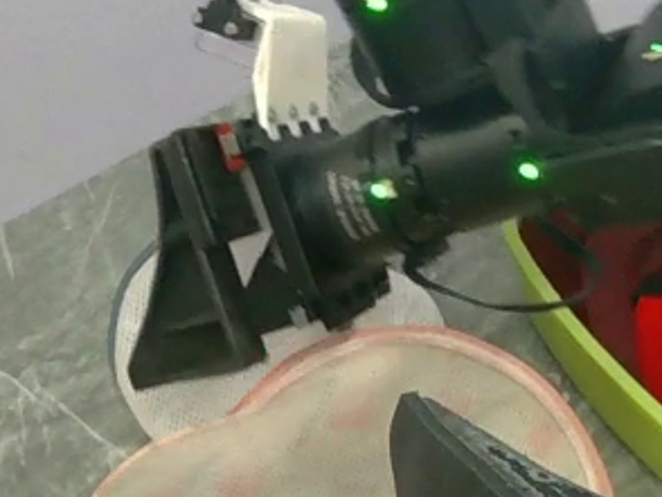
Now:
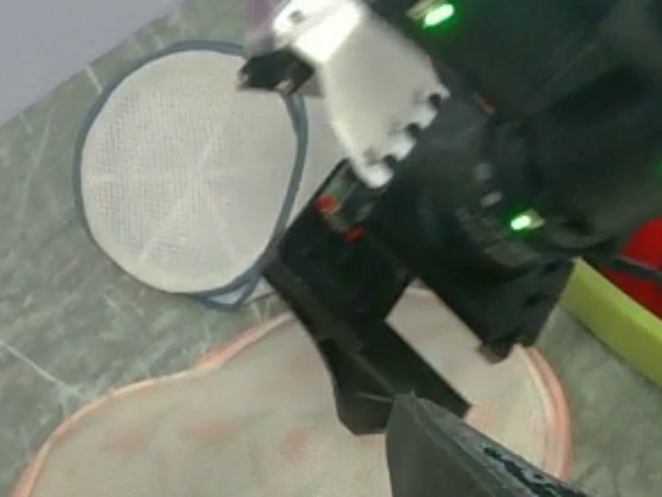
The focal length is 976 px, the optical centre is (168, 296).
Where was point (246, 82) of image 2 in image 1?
moved
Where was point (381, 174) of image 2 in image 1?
moved
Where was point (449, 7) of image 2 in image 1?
moved
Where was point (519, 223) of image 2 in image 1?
moved
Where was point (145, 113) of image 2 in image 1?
hidden
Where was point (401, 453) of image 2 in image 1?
on the gripper
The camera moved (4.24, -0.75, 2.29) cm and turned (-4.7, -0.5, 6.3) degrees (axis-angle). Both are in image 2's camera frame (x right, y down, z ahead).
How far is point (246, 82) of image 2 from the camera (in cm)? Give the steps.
Same point in image 1: it moved, so can't triangulate
Depth ≈ 37.1 cm
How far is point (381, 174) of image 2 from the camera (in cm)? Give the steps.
Same point in image 1: it moved, so can't triangulate
Depth ≈ 34.9 cm
